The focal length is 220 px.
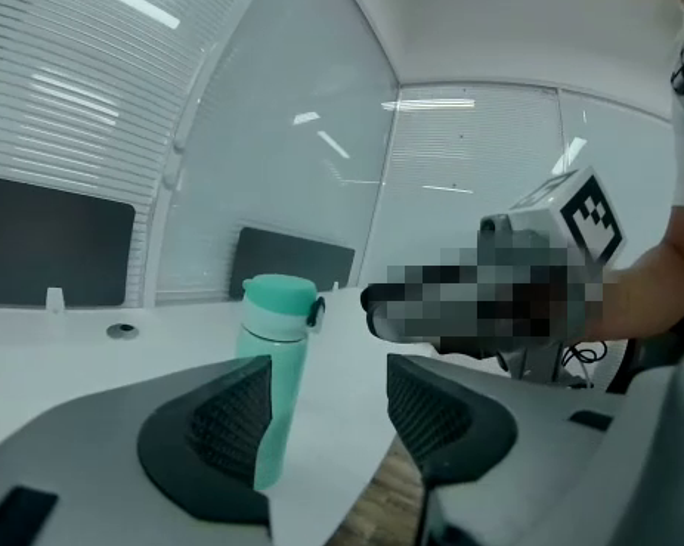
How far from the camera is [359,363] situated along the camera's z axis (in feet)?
1.719

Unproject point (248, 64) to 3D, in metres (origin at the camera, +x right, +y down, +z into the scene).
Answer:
(-0.289, -0.646, 0.487)

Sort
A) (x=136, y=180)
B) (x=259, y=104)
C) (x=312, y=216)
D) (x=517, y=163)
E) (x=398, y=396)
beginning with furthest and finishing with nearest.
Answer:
(x=517, y=163) > (x=312, y=216) > (x=259, y=104) > (x=136, y=180) > (x=398, y=396)

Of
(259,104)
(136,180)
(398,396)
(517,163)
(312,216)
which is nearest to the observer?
(398,396)

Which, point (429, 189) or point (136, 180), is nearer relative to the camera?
point (136, 180)

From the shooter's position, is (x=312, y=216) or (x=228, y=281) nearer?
(x=228, y=281)

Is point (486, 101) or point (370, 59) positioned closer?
point (370, 59)

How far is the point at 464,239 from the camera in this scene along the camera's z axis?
1.248 meters

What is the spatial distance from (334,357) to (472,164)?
1.391m

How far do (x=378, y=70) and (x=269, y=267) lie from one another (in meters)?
1.435

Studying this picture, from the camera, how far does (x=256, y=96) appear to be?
555 millimetres

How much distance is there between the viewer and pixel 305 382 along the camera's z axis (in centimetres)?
40.2

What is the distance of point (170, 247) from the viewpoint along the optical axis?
492 mm

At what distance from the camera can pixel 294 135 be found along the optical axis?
73.9cm

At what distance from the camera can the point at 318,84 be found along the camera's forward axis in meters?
0.752

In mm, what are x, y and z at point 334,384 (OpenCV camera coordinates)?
(-13, 220, 420)

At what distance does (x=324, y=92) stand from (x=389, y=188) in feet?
2.651

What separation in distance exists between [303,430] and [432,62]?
86.40 inches

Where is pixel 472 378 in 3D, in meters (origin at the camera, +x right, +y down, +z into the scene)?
(0.043, 0.036, 0.066)

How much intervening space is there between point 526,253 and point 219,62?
798mm

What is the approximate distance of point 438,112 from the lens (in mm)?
1271

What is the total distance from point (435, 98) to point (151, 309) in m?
1.966

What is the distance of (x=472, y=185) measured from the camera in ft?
3.969
